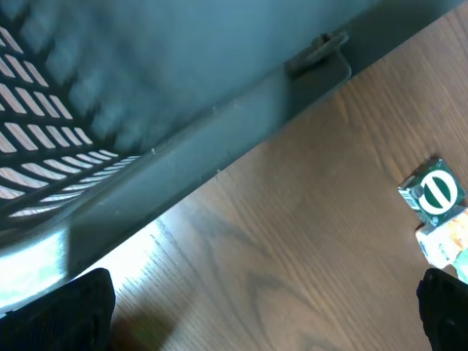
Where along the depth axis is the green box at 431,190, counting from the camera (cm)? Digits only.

39.7

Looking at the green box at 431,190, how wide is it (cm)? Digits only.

6.6

